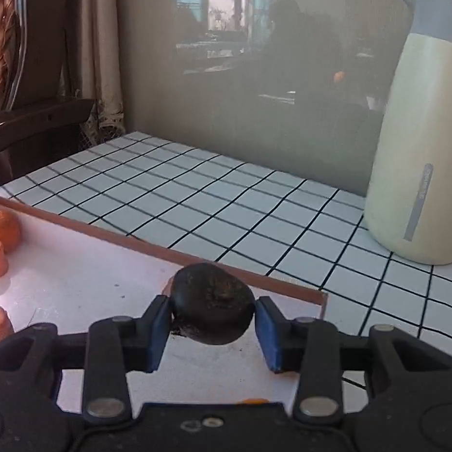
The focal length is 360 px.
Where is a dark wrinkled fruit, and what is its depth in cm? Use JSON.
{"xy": [213, 306], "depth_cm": 13.0}
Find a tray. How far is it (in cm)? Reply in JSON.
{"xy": [72, 273], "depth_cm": 29.6}
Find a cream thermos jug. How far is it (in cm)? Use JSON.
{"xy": [439, 148], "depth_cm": 26.9}
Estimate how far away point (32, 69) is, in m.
0.535
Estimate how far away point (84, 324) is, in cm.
25.1
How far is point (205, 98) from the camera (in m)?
0.567
